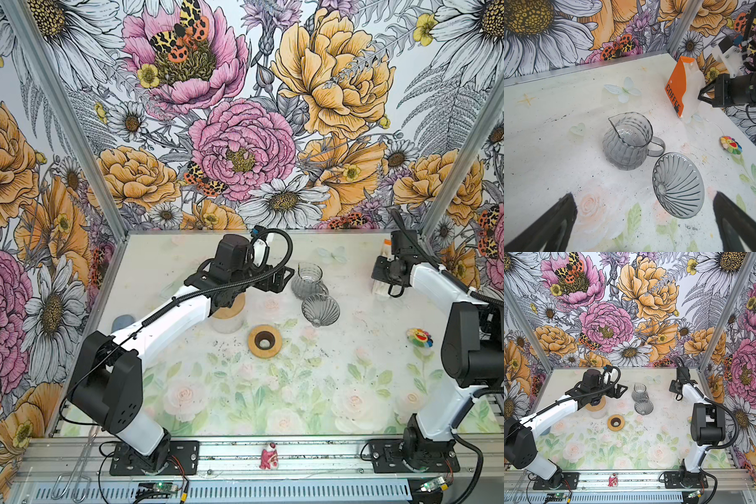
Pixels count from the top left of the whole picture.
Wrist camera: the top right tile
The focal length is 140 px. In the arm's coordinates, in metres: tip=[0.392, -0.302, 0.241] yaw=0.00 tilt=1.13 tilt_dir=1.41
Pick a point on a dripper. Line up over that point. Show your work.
Dripper: at (680, 185)
Spot straight below the gripper: (605, 223)
Offset right in the image ≈ 0.147 m
Offset up in the image ≈ 0.063 m
Image right, in the arm's axes = (cos(yaw), sin(yaw)) = (cos(0.00), sin(0.00)) = (1.000, 0.000)
Image up, in the arm's axes = (-sin(yaw), cos(yaw)) = (0.000, 1.000)
Move = offset right * image right + offset up * image up = 0.147 * (1.000, 0.000) + 0.063 * (0.000, 1.000) = (0.147, 0.063) m
New position = tip + move = (0.392, -0.302) + (0.147, 0.063) = (0.539, -0.239) m
Length of the move = sqrt(0.147^2 + 0.063^2) = 0.160 m
Lined up already (within 0.02 m)? 0.160 >= 0.02, so no
